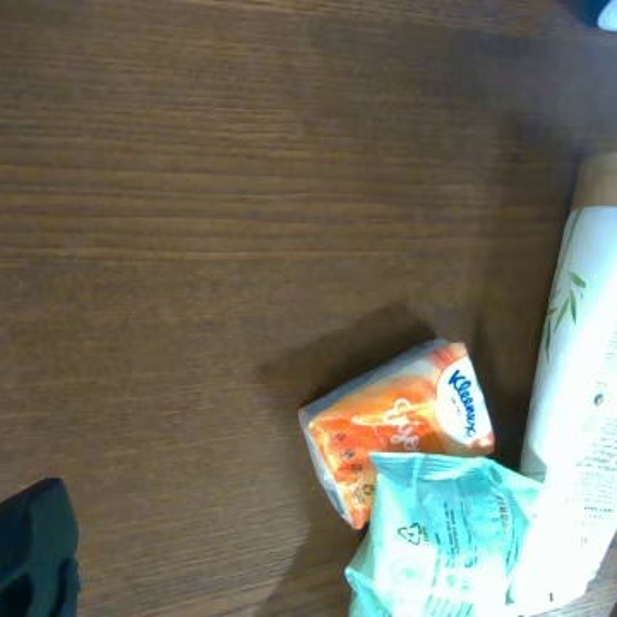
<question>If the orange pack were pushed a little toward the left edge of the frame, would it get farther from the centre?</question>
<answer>no</answer>
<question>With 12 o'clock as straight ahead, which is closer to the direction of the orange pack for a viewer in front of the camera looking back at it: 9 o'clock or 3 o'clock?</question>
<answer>9 o'clock</answer>
